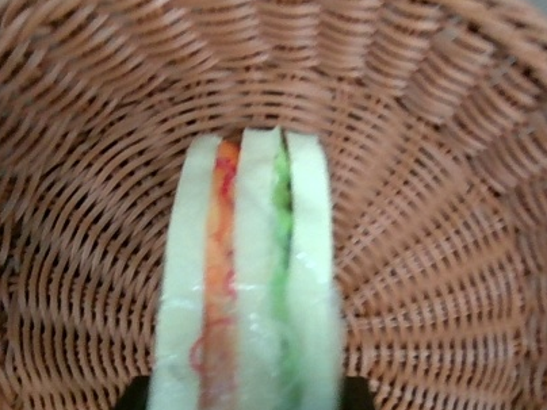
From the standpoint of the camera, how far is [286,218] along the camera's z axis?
0.516 ft

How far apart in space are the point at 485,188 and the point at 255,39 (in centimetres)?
10.5

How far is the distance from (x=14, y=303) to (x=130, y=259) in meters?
0.052

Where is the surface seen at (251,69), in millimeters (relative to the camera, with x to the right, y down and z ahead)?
(-8, -51, 204)

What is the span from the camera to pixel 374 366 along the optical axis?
212 mm

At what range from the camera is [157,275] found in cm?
21.0

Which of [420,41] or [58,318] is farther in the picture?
[58,318]

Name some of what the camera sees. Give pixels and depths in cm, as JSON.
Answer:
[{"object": "sandwich", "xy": [249, 348], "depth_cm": 14.2}]

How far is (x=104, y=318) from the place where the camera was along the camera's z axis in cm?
21.6

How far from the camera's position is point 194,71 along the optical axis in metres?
0.202

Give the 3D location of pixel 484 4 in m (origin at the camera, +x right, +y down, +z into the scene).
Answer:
(0.064, -0.060, 0.159)

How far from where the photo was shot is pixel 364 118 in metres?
0.203

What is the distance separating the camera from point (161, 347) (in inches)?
5.64

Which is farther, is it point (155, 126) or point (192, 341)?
point (155, 126)

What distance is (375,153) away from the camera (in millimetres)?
204

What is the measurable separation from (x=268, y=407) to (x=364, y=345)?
0.267ft

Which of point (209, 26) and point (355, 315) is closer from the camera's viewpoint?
point (209, 26)
